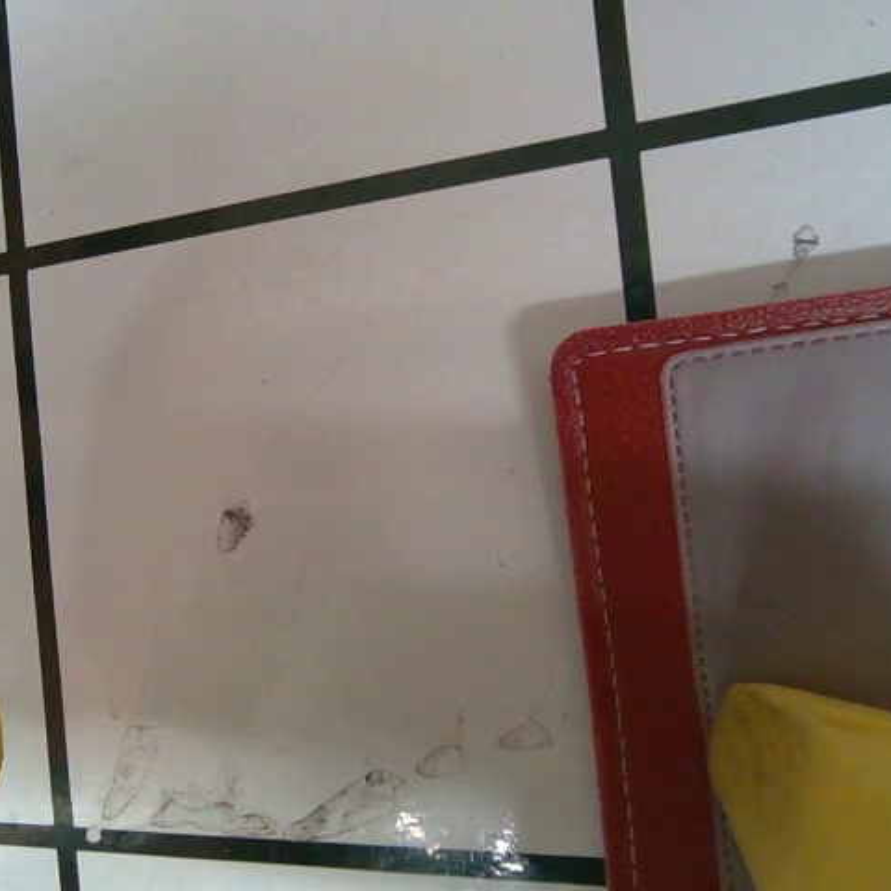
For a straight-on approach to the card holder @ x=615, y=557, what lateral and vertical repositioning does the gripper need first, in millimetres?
Right: 33 mm; up: 17 mm
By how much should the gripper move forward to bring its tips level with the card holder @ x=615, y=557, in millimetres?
10 mm
